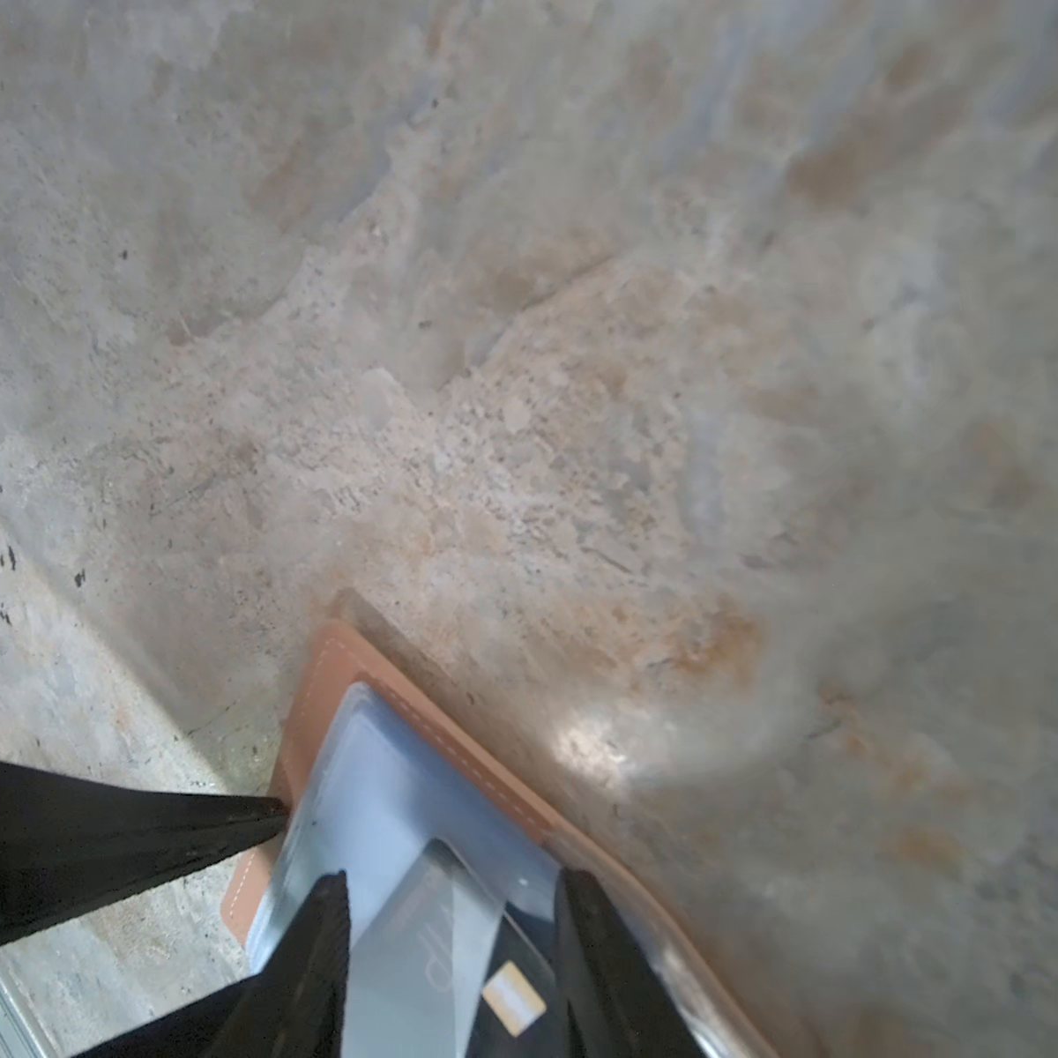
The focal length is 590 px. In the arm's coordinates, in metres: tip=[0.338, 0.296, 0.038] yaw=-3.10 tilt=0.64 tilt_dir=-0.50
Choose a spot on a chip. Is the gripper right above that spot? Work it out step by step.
Chip: pixel (512, 1003)
Where the gripper would land: (515, 836)
Error right in the picture ~ 0.002 m
Error up in the picture ~ -0.029 m
Picture right, in the arm's axes = (cos(yaw), sin(yaw)) = (cos(-3.10), sin(-3.10)) = (-0.999, -0.042)
Picture up, in the arm's axes = (-sin(yaw), cos(yaw)) = (0.042, -0.999)
Move = error right * picture right + error up * picture up = 0.002 * (-0.999, -0.042) + (-0.029) * (0.042, -0.999) = (-0.003, 0.029) m
New position = tip + move = (0.338, 0.296) + (-0.003, 0.029) = (0.335, 0.325) m
Distance to move = sqrt((-0.003)**2 + 0.029**2) = 0.029 m
Lined up (within 0.02 m)? 0.029 >= 0.02, so no
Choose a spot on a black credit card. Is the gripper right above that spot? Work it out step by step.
Black credit card: pixel (537, 951)
Where the gripper would land: (515, 836)
Error right in the picture ~ 0.006 m
Error up in the picture ~ -0.017 m
Picture right, in the arm's axes = (cos(yaw), sin(yaw)) = (cos(-3.10), sin(-3.10)) = (-0.999, -0.042)
Picture up, in the arm's axes = (-sin(yaw), cos(yaw)) = (0.042, -0.999)
Move = error right * picture right + error up * picture up = 0.006 * (-0.999, -0.042) + (-0.017) * (0.042, -0.999) = (-0.007, 0.017) m
New position = tip + move = (0.338, 0.296) + (-0.007, 0.017) = (0.331, 0.313) m
Distance to move = sqrt((-0.007)**2 + 0.017**2) = 0.018 m
Lined up (within 0.02 m)? 0.018 < 0.02, so yes
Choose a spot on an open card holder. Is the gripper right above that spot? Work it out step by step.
Open card holder: pixel (331, 669)
Where the gripper would land: (515, 836)
Error right in the picture ~ -0.049 m
Error up in the picture ~ 0.020 m
Picture right, in the arm's axes = (cos(yaw), sin(yaw)) = (cos(-3.10), sin(-3.10)) = (-0.999, -0.042)
Picture up, in the arm's axes = (-sin(yaw), cos(yaw)) = (0.042, -0.999)
Move = error right * picture right + error up * picture up = -0.049 * (-0.999, -0.042) + 0.020 * (0.042, -0.999) = (0.050, -0.018) m
New position = tip + move = (0.338, 0.296) + (0.050, -0.018) = (0.388, 0.278) m
Distance to move = sqrt(0.050**2 + (-0.018)**2) = 0.053 m
Lined up (within 0.02 m)? 0.053 >= 0.02, so no
